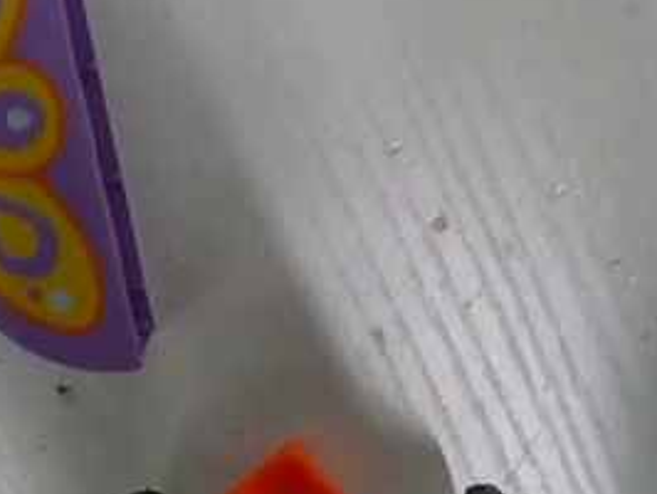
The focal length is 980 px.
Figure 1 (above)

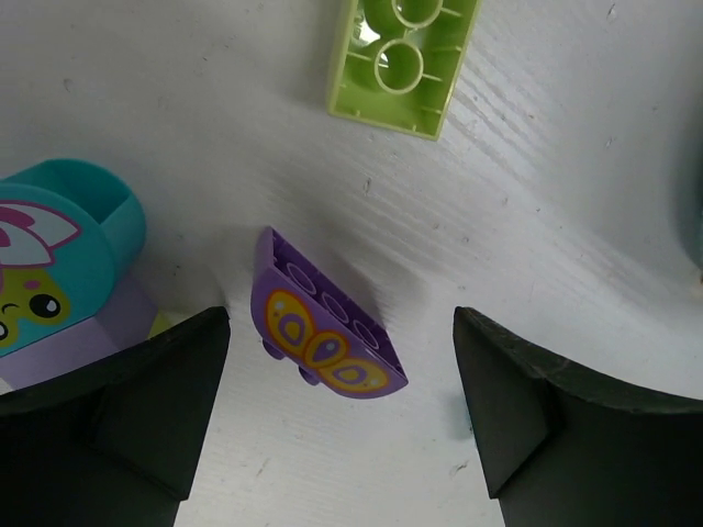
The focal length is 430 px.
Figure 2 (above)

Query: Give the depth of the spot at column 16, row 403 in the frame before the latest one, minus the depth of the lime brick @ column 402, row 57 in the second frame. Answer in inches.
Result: 1.4 inches
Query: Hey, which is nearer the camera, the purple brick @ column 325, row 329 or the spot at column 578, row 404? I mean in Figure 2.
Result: the spot at column 578, row 404
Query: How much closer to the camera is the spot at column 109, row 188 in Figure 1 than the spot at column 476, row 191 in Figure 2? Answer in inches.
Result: 0.9 inches
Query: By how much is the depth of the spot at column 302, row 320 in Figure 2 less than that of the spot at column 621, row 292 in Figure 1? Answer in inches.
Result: 1.3 inches
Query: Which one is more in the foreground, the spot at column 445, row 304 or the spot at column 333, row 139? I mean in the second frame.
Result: the spot at column 333, row 139
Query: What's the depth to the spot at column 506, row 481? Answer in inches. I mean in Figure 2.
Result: around 3.9 inches
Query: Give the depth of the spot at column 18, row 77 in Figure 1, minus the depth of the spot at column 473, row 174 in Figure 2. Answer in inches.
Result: -1.4 inches
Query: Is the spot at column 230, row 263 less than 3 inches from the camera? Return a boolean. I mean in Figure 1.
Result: false
